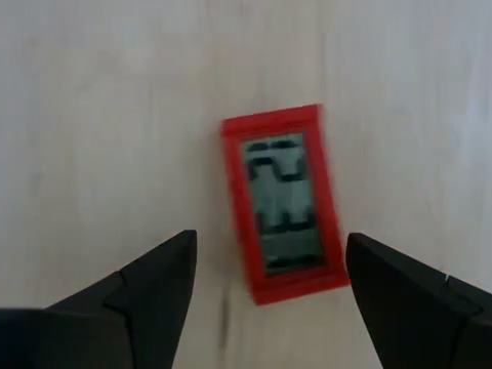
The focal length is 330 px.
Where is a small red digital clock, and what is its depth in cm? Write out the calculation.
Pixel: (285, 216)
Edges: (269, 111), (298, 296)
Span in pixels = √((298 - 269)² + (296 - 111)²) = 187 px
Actual span ≈ 6.2 cm
Depth = focal length × actual span / span in pixels = 330 × 6.2 / 187 = 10.9 cm
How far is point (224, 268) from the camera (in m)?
0.122
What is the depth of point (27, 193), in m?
0.112
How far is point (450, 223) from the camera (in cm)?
13.5
